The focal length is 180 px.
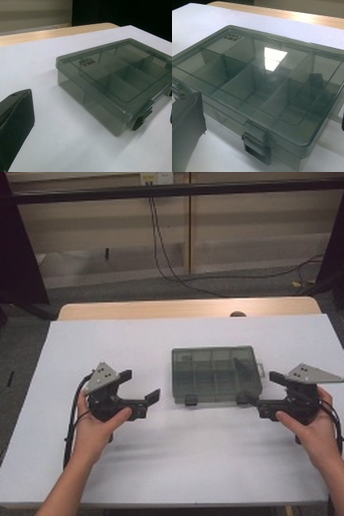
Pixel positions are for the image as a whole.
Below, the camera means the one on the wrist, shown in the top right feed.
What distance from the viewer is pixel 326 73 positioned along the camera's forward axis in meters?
0.174

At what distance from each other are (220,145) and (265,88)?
72mm

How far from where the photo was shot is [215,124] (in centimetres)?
19.4

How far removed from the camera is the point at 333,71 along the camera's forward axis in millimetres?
174

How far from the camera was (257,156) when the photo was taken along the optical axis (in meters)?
0.152

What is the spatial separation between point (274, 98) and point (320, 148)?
64 mm

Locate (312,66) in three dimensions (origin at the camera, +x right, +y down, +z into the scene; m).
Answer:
(0.058, -0.020, 0.186)

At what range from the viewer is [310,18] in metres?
0.440

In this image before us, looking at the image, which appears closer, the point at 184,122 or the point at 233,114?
the point at 184,122

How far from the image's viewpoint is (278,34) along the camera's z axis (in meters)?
0.341

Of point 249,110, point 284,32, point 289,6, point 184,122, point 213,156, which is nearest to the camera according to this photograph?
point 184,122

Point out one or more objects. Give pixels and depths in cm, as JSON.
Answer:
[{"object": "box", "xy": [260, 84], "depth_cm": 17.4}]

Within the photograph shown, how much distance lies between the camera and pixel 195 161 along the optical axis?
164 millimetres

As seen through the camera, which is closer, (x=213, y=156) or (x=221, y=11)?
(x=213, y=156)

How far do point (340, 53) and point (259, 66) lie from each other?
90 mm

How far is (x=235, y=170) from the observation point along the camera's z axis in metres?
0.154

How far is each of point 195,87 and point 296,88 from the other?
0.097 m

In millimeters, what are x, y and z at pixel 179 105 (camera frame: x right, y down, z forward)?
(-36, 9, 82)
